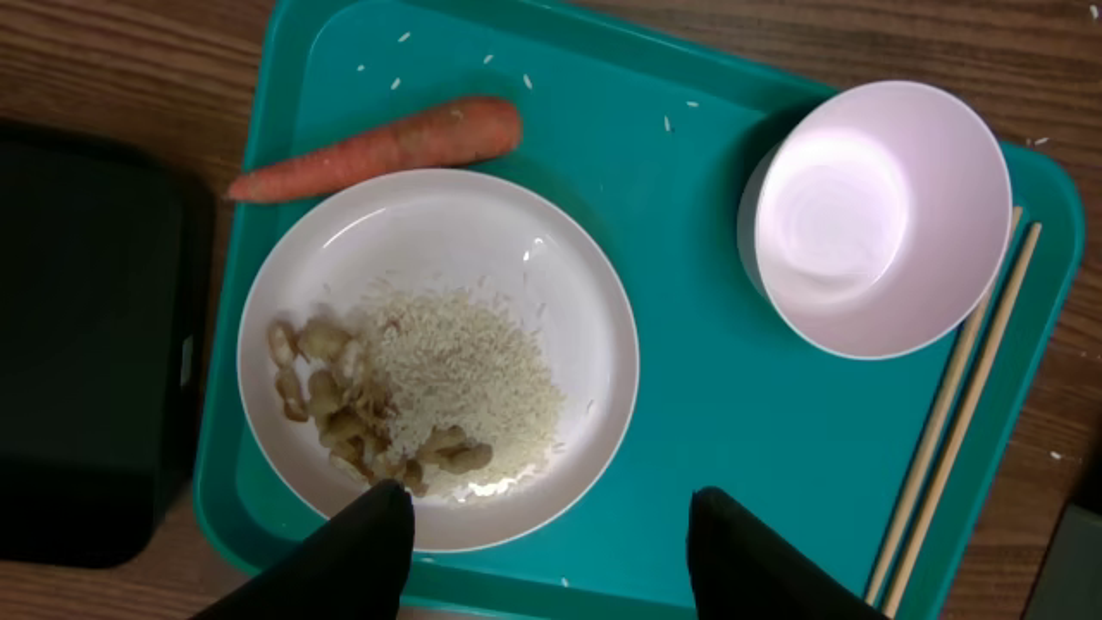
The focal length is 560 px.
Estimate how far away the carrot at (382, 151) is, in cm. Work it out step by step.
Real size ≈ 12.6 cm
Edges: (228, 190), (518, 117)
Apparent size = √((518 − 228)² + (190 − 117)²) = 299 px
Distance from the camera = focal length × real size / apparent size = 560 × 12.6 / 299 = 23.6 cm
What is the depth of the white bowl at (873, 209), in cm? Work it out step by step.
Real size ≈ 11.7 cm
Edges: (796, 130), (970, 311)
Apparent size = √((970 − 796)² + (311 − 130)²) = 251 px
Distance from the camera = focal length × real size / apparent size = 560 × 11.7 / 251 = 26.1 cm
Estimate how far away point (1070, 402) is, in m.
0.323
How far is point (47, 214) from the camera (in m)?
0.250
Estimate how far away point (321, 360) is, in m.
0.263
